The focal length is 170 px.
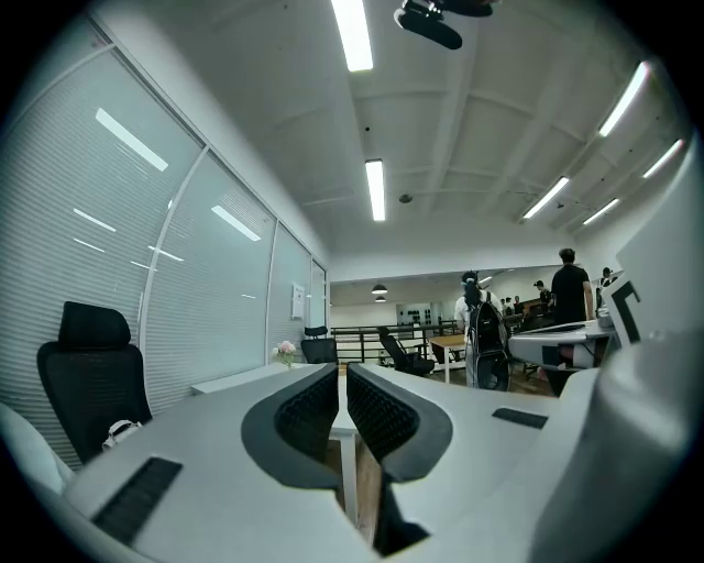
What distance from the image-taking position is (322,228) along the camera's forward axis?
11.720ft

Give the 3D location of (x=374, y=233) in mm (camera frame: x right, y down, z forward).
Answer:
(665, -1169, 3916)

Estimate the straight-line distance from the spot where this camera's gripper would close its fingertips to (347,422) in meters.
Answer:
0.677

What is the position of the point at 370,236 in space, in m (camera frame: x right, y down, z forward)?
(0.555, -1.084, 3.915)

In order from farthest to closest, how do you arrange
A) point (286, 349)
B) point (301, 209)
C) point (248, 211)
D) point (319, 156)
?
point (301, 209)
point (319, 156)
point (248, 211)
point (286, 349)

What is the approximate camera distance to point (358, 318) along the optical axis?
530.6cm

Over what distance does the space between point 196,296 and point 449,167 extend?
3.914m

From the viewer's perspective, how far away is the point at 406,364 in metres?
2.312

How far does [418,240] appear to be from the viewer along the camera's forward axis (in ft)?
12.063

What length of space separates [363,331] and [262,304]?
2508mm

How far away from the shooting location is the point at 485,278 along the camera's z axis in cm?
465.5

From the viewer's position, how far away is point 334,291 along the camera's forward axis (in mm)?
5511

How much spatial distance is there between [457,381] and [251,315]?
332.1 cm

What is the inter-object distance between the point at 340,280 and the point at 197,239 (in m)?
3.062

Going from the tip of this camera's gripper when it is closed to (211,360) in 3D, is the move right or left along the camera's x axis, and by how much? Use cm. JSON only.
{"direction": "left", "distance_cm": 93.3}

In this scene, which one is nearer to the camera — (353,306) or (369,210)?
(369,210)

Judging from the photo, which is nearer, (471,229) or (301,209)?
(301,209)

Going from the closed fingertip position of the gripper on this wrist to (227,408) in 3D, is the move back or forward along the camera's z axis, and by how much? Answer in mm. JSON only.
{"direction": "back", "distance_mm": 61}

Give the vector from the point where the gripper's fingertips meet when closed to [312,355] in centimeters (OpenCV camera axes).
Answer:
(-44.8, 90.3, 190.3)

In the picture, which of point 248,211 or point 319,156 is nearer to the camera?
point 248,211

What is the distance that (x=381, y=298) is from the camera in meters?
5.115

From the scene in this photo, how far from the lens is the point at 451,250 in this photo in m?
3.474

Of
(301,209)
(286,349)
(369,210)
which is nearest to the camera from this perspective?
(286,349)

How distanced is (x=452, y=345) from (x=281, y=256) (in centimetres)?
268.6

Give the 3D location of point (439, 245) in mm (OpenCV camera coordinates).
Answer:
(2160, -843, 3553)

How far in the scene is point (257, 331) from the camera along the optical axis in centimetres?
141.4

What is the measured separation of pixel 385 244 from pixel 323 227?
1.487 meters
